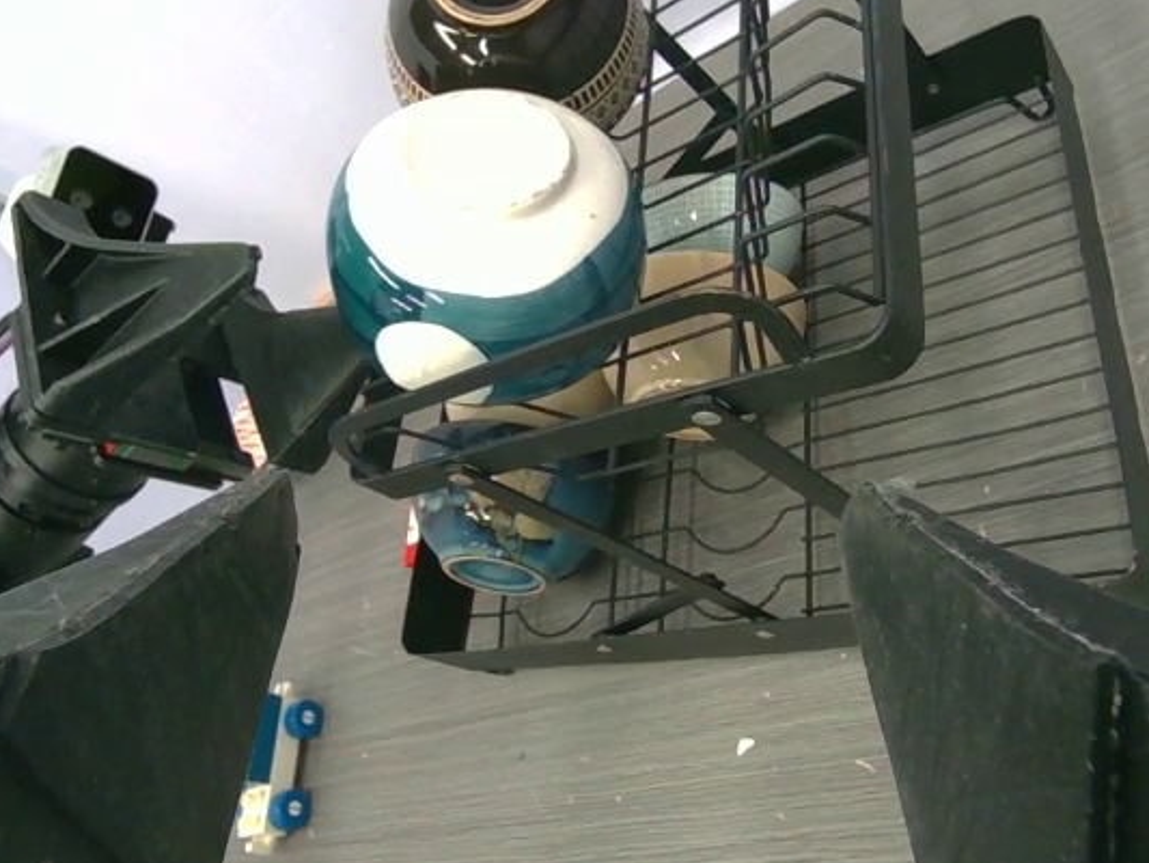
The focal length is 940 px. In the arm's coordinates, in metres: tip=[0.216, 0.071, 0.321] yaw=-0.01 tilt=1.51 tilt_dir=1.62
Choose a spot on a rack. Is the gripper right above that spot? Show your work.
Rack: pixel (943, 387)
Where the gripper would land: (1147, 802)
Offset right in the picture ≈ -0.028 m
Offset up in the picture ≈ 0.193 m
Picture right, in the arm's axes = (cos(yaw), sin(yaw)) = (cos(-0.01), sin(-0.01)) = (1.000, -0.010)
Picture up, in the arm's axes = (-sin(yaw), cos(yaw)) = (0.010, 1.000)
Move = offset right × picture right + offset up × picture up = -0.028 × (1.000, -0.010) + 0.193 × (0.010, 1.000) = (-0.026, 0.193) m
Target = tip + move = (0.216, 0.071) + (-0.026, 0.193) = (0.190, 0.264) m
Length of the move = √((-0.026)² + 0.193²) = 0.195 m
Lined up (within 0.02 m)? 0.195 ≥ 0.02, so no
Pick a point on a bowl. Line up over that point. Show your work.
Bowl: pixel (486, 247)
Where the gripper would land: (1147, 802)
Offset right in the picture ≈ -0.068 m
Offset up in the picture ≈ 0.125 m
Picture right, in the arm's axes = (cos(yaw), sin(yaw)) = (cos(-0.01), sin(-0.01)) = (1.000, -0.010)
Picture up, in the arm's axes = (-sin(yaw), cos(yaw)) = (0.010, 1.000)
Move = offset right × picture right + offset up × picture up = -0.068 × (1.000, -0.010) + 0.125 × (0.010, 1.000) = (-0.067, 0.126) m
Target = tip + move = (0.216, 0.071) + (-0.067, 0.126) = (0.149, 0.197) m
Length of the move = √((-0.067)² + 0.126²) = 0.143 m
Lined up to begin with (within 0.02 m)? 0.143 ≥ 0.02, so no
